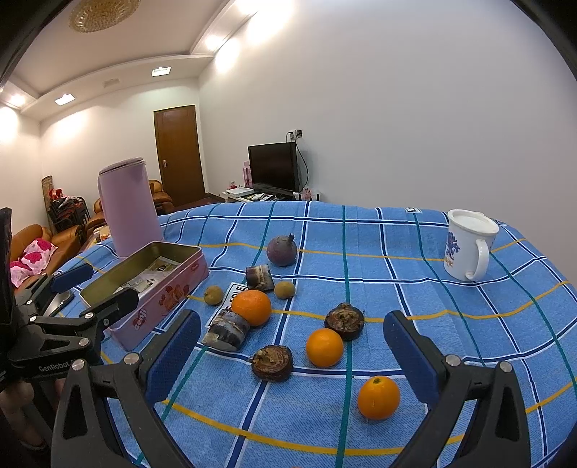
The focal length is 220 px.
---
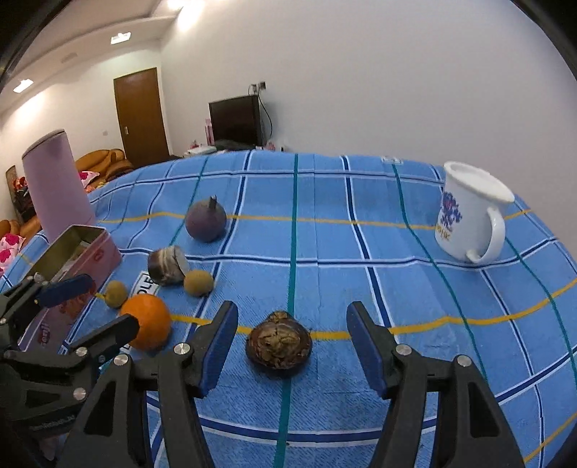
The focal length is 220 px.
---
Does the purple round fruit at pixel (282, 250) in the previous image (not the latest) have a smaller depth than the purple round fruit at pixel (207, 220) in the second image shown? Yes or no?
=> no
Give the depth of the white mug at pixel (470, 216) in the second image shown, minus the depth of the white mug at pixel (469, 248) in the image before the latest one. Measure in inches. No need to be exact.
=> -3
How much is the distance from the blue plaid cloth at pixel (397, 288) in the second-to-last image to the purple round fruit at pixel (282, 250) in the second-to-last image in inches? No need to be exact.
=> 7
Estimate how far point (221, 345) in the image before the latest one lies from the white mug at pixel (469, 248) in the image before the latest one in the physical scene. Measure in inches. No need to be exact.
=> 14
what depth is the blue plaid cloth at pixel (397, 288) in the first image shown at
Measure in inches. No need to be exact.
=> 11
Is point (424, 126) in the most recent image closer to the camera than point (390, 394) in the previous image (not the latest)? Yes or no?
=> no
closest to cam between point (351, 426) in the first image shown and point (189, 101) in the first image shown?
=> point (351, 426) in the first image shown
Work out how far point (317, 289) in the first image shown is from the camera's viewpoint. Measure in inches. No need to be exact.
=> 12
